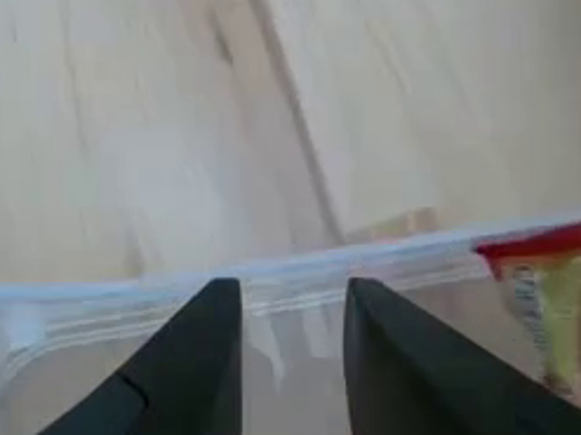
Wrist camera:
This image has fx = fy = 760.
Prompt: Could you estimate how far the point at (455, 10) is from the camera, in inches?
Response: approx. 6.7 in

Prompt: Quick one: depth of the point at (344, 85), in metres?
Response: approx. 0.163 m

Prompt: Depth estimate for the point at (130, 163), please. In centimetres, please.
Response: approx. 15.0 cm

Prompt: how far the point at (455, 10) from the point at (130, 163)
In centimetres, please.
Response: approx. 8.0 cm

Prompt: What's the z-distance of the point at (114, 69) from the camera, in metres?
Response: approx. 0.152 m

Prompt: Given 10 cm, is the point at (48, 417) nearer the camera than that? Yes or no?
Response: no

